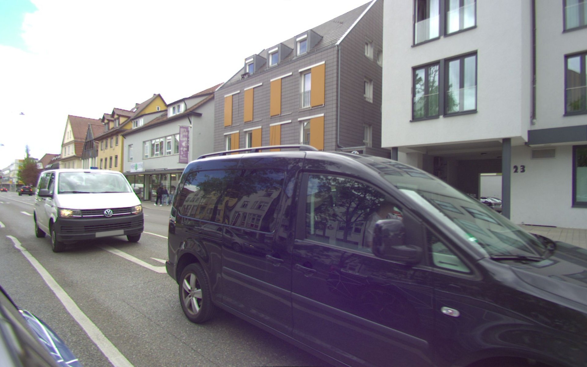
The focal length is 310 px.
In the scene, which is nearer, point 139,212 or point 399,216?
point 399,216

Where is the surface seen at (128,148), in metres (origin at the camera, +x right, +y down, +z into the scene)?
(-19.72, -4.10, 37.49)

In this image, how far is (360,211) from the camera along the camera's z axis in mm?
2798

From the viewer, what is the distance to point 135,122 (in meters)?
36.8

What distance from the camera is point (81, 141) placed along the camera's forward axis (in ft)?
185

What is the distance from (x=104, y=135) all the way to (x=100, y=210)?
137ft

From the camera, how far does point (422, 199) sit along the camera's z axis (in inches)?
70.4

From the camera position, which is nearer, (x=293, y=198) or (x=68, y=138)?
(x=293, y=198)

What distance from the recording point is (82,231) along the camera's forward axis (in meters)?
6.65

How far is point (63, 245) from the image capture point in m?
6.89

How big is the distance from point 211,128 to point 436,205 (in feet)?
92.1

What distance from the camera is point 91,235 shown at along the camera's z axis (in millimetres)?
6769

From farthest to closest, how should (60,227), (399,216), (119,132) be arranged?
(119,132), (60,227), (399,216)

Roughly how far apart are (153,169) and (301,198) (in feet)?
108

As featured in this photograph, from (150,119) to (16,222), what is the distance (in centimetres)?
2420

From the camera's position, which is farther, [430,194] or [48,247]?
[48,247]

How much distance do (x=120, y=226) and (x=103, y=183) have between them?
217cm

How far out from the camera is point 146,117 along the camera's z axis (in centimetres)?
3522

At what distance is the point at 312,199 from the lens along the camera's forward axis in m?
2.36

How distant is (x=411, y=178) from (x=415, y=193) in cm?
17

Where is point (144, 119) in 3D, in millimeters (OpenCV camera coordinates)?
(-16634, -7079, 35057)

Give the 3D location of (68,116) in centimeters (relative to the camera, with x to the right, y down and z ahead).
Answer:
(-4300, -1248, 5940)

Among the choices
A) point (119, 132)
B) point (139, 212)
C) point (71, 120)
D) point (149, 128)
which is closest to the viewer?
point (139, 212)
